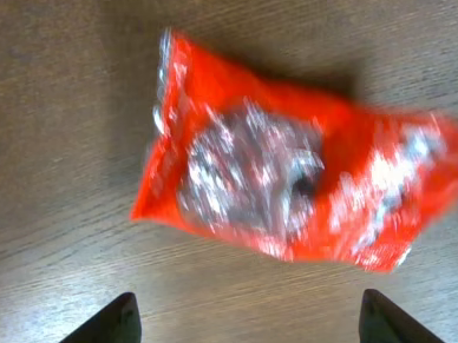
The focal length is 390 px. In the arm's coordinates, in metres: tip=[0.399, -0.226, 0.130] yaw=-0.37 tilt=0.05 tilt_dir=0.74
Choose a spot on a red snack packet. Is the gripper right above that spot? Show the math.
Red snack packet: at (292, 173)
Spot straight below the gripper: (246, 158)
Gap right in the picture ~ 0.024 m
Gap up in the picture ~ -0.009 m
Picture right, in the arm's axes = (cos(yaw), sin(yaw)) = (cos(-0.37), sin(-0.37)) = (0.932, -0.362)
Picture up, in the arm's axes = (-sin(yaw), cos(yaw)) = (0.362, 0.932)
Move = gap right * picture right + gap up * picture up = 0.024 * (0.932, -0.362) + (-0.009) * (0.362, 0.932) = (0.019, -0.017) m
New position = tip + move = (0.399, -0.226) + (0.019, -0.017) = (0.418, -0.243) m
Distance to move = sqrt(0.019**2 + (-0.017)**2) = 0.025 m
Lined up (within 0.02 m)? 0.025 >= 0.02, so no
